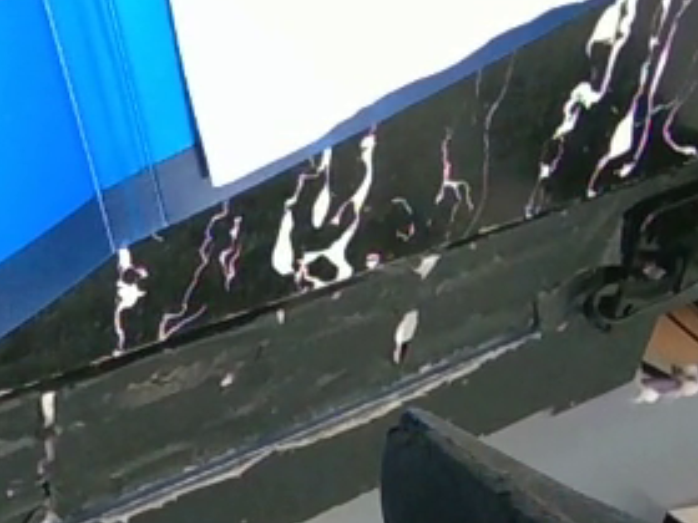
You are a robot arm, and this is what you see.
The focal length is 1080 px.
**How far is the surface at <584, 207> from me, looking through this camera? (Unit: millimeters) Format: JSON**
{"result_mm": 506}

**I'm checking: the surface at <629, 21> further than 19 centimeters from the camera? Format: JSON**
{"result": true}

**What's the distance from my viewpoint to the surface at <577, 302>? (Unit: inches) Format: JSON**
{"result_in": 21.4}

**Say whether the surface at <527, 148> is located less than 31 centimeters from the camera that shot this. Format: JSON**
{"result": false}

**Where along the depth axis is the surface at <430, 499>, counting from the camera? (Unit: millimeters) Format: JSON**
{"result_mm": 135}

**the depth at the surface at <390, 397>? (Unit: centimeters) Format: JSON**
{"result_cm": 47.6}

